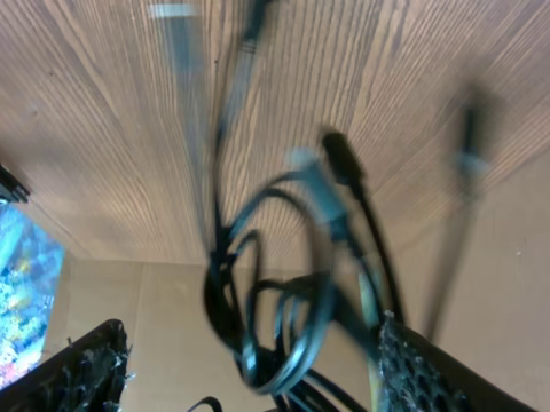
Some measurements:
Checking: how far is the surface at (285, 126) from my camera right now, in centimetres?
45.1 centimetres

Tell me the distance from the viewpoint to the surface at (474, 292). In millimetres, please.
623 millimetres

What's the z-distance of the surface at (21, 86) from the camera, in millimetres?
384 millimetres

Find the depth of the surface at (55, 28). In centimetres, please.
31.9 centimetres

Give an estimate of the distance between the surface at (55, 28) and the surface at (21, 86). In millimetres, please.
105 millimetres

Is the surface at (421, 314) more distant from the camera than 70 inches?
No

